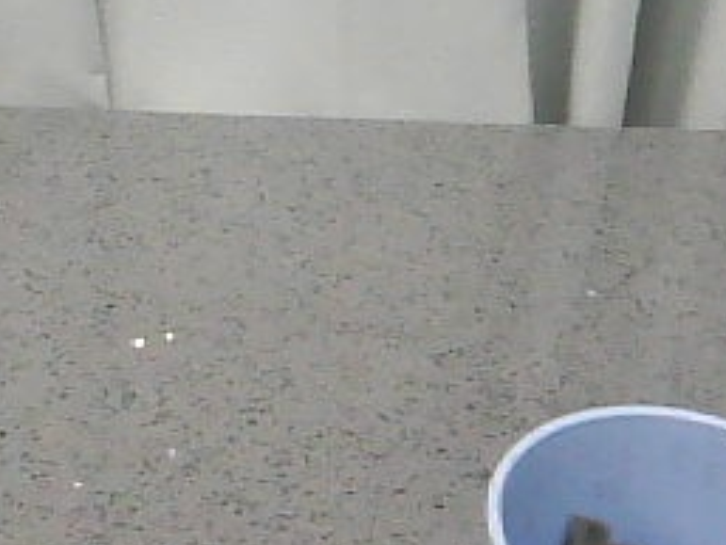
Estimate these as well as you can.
Prompt: Straight-line distance, the spot at pixel (614, 122) to the spot at pixel (524, 170), in mm?
Response: 75 millimetres

Prompt: Okay, the spot at pixel (103, 535) versus the spot at pixel (360, 21): which one's closer to the camera?
Response: the spot at pixel (103, 535)

Prompt: how far apart the spot at pixel (103, 535) and the spot at pixel (639, 340)
Measure in mm.
Response: 212 millimetres

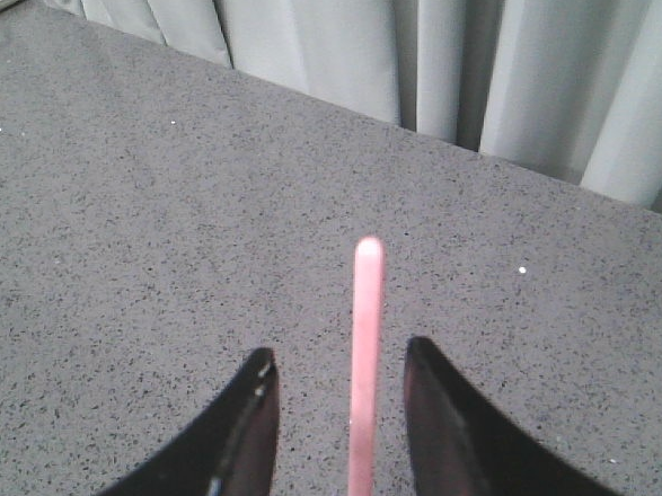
Prompt: Straight-line distance, the spot at pixel (59, 24) to the spot at pixel (156, 35), in mm?
Response: 144 millimetres

Prompt: Okay, the spot at pixel (156, 35) versus the spot at pixel (345, 250): which one's closer to the camera?
Response: the spot at pixel (345, 250)

Prompt: how far apart the spot at pixel (199, 20) and the spot at pixel (345, 250)
Measure in mm.
Response: 304 millimetres

